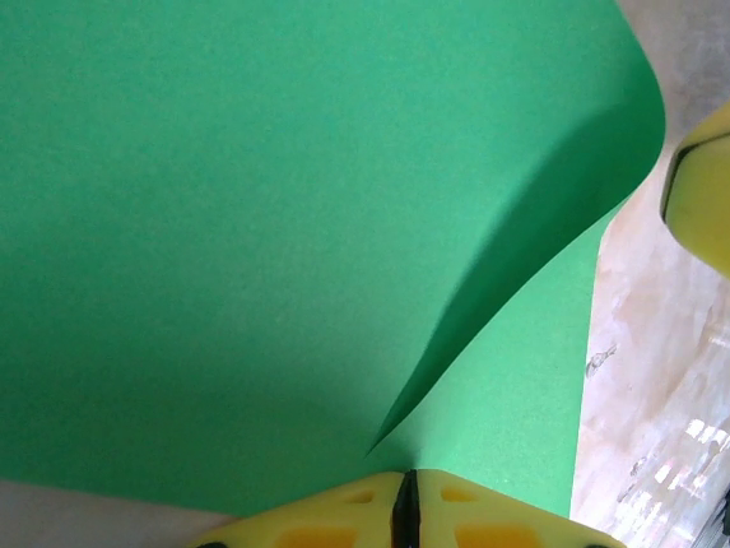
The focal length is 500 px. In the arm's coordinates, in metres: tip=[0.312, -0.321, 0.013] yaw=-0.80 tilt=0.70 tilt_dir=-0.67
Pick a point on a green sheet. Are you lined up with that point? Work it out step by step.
Green sheet: at (296, 223)
Spot straight below the gripper: (402, 492)
Error right in the picture: about -0.018 m
Error up in the picture: about 0.053 m
Picture right, in the arm's axes = (cos(yaw), sin(yaw)) = (cos(-0.80), sin(-0.80)) = (0.697, -0.717)
Picture up, in the arm's axes = (-sin(yaw), cos(yaw)) = (0.717, 0.697)
Move = error right * picture right + error up * picture up = -0.018 * (0.697, -0.717) + 0.053 * (0.717, 0.697) = (0.025, 0.050) m
Target = tip + move = (0.312, -0.321) + (0.025, 0.050) = (0.337, -0.271) m
Length of the move = sqrt(0.025^2 + 0.050^2) = 0.056 m
Lined up (within 0.02 m)? 0.056 >= 0.02, so no
